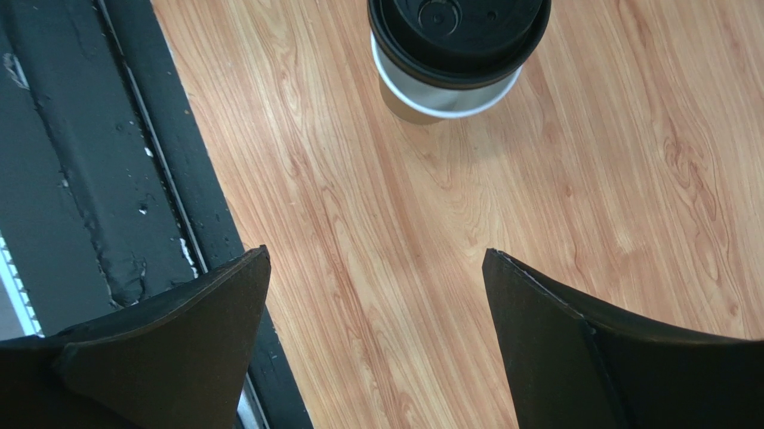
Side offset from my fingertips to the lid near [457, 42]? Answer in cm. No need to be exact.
Right 4 cm
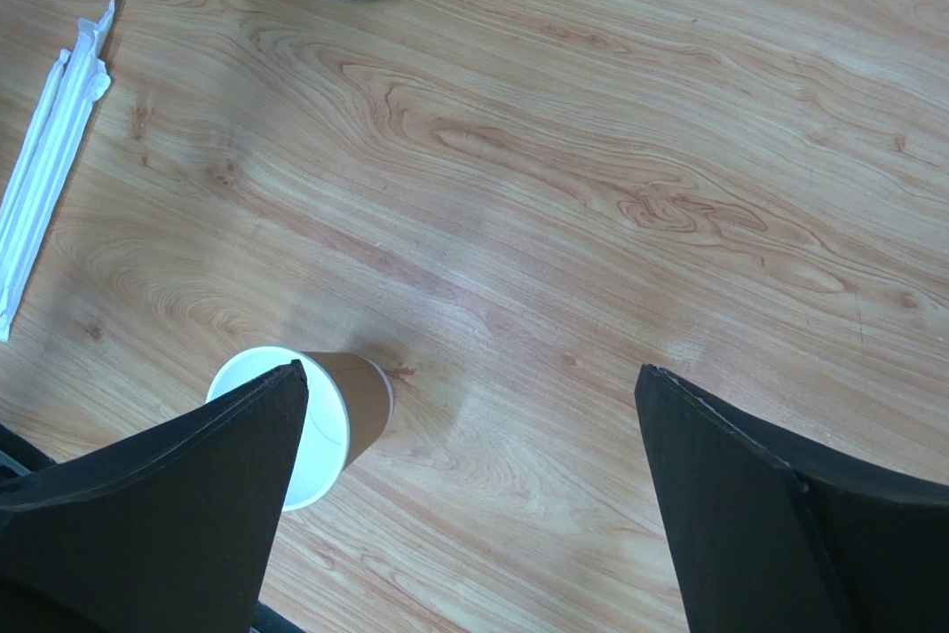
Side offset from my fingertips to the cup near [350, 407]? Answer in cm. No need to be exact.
Left 6 cm
